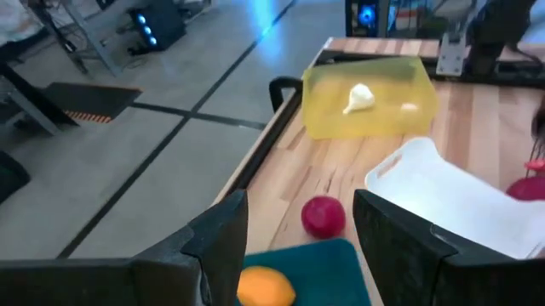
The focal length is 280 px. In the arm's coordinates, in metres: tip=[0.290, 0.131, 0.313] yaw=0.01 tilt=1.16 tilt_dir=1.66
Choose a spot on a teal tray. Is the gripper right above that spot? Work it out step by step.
Teal tray: at (318, 264)
Spot straight below the gripper: below the image
Offset right in the image ≈ -0.003 m
Offset up in the image ≈ 0.113 m
Image right, in the arm's axes = (cos(yaw), sin(yaw)) = (cos(0.01), sin(0.01)) = (1.000, 0.010)
Image up, in the arm's axes = (-sin(yaw), cos(yaw)) = (-0.010, 1.000)
Move = offset right · image right + offset up · image up = -0.003 · (1.000, 0.010) + 0.113 · (-0.010, 1.000) = (-0.004, 0.113) m
Goal = tip + move = (0.290, 0.131) + (-0.004, 0.113) = (0.286, 0.244) m
Distance to move = √((-0.004)² + 0.113²) = 0.113 m
Lined up (within 0.02 m)? 0.113 ≥ 0.02, so no
